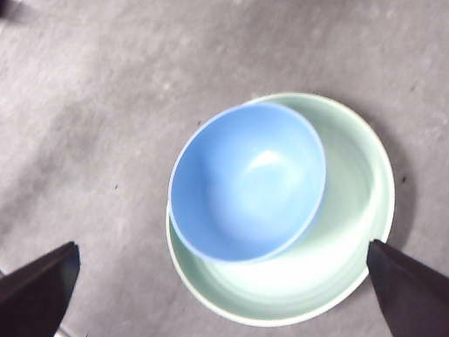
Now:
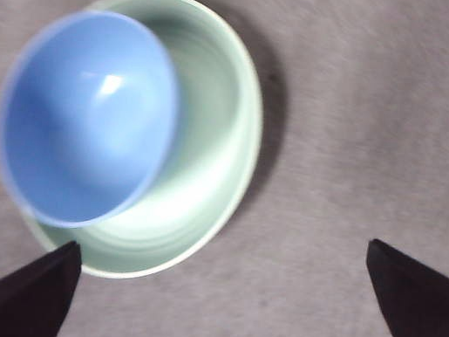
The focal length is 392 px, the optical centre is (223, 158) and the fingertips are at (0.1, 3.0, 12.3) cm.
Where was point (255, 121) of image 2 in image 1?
[389, 210]
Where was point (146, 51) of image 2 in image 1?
[301, 136]
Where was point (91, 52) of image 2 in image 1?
[255, 132]
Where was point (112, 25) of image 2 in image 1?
[276, 114]
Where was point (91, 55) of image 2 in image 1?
[254, 134]
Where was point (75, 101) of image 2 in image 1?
[230, 168]
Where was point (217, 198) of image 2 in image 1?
[342, 273]
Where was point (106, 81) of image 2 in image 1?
[260, 157]
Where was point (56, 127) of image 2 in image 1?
[210, 185]
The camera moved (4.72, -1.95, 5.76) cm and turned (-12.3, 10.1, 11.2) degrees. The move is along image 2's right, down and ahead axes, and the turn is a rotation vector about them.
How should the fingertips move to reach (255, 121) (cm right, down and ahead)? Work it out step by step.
Match in image 1: (389, 210)
Lens distortion: small
Without the rotation = (389, 210) rotated by (12.3, -10.1, -11.2) degrees = (311, 100)
Disparity in x = 311 - 255 = 56 px
Pixels from centre = 311 - 223 = 88 px
Depth = (focal length * move right - pixels from centre * move ahead) / disparity = (392 * 4.72 - 88 * 5.76) / 56 = (1850.24 - 506.88) / 56 = 1343.36 / 56 = 24.0 cm
Right of the camera = (x - centre x) * depth / focal length = (255 - 223) * 24.0 / 392 = 2.0 cm
Down from the camera = (y - centre y) * depth / focal length = (121 - 158) * 24.0 / 392 = -2.3 cm
From the fingertips = (right, down, depth) - fingertips = (2.0, -2.3, 24.0) - (0.1, 3.0, 12.3) = (1.9, -5.3, 11.7) cm
Between the fingers? no
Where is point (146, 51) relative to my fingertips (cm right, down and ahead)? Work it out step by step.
Match in image 1: (301, 136)
Lens distortion: small
Without the rotation = (301, 136) rotated by (12.3, -10.1, -11.2) degrees = (218, 42)
Disparity in x = 218 - 146 = 72 px
Pixels from centre = 218 - 223 = -5 px
Depth = (focal length * move right - pixels from centre * move ahead) / disparity = (392 * 4.72 - (-5) * 5.76) / 72 = (1850.24 - (-28.8)) / 72 = 1879.04 / 72 = 26.1 cm
Right of the camera = (x - centre x) * depth / focal length = (146 - 223) * 26.1 / 392 = -5.1 cm
Down from the camera = (y - centre y) * depth / focal length = (51 - 158) * 26.1 / 392 = -7.1 cm
From the fingertips = (right, down, depth) - fingertips = (-5.1, -7.1, 26.1) - (0.1, 3.0, 12.3) = (-5.2, -10.1, 13.8) cm
Between the fingers? no
